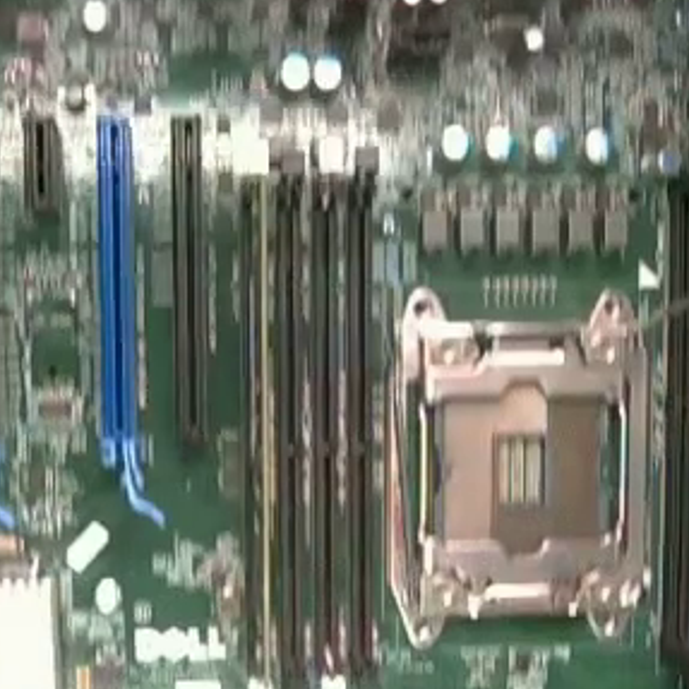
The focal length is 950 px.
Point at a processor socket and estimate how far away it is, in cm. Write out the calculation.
Position in the image: (514, 490)
Endpoints: (517, 322), (517, 615)
Apparent span = 615 - 322 = 293 px
Physical span ≈ 8.5 cm
Depth = focal length * physical span / apparent span = 950 * 8.5 / 293 = 27.6 cm
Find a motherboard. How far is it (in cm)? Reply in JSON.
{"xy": [296, 418], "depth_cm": 27.3}
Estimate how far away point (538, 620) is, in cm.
28.1
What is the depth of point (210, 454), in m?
0.28
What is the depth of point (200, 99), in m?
0.27
